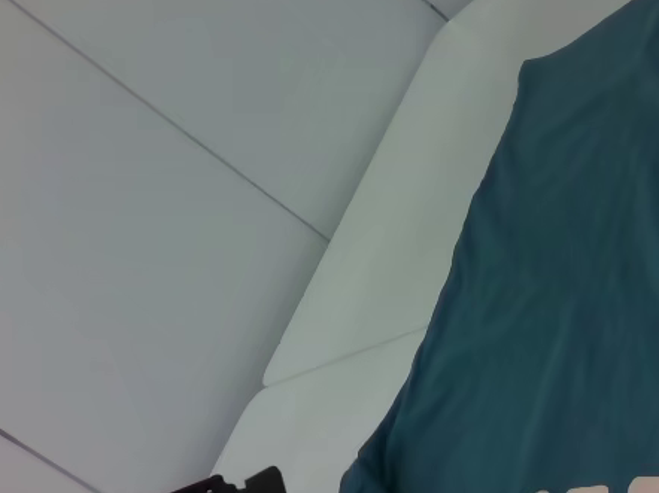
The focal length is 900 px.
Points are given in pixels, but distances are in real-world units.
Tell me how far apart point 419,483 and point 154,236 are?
0.540 meters

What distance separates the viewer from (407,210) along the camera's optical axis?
93.1 centimetres

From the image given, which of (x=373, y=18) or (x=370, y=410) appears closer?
(x=370, y=410)

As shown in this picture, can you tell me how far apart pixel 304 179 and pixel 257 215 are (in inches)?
3.43

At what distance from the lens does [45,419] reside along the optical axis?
90.7 cm

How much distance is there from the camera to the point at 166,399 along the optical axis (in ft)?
3.205

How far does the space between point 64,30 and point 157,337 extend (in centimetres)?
36.2

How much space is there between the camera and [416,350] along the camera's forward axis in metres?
0.706

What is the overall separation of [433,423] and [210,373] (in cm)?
46.3

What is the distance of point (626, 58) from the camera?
695mm

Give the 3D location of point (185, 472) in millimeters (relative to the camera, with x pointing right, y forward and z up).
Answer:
(-154, 969, -243)

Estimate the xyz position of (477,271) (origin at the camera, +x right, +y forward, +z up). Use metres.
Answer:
(0.111, 0.685, -0.019)

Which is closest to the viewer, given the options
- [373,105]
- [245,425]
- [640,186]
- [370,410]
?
[640,186]

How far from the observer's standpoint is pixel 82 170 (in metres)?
0.985

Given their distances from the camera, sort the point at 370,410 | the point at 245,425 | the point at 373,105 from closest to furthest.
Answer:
the point at 370,410 < the point at 245,425 < the point at 373,105

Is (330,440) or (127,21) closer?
(330,440)

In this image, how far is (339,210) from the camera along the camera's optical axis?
1.153 m

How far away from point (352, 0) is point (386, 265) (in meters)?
0.495

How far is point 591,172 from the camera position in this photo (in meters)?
0.632

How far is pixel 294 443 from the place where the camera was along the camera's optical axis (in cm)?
79.9

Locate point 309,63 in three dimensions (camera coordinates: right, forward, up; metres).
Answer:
(-0.026, 1.173, 0.239)

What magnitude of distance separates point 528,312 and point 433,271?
7.46 inches
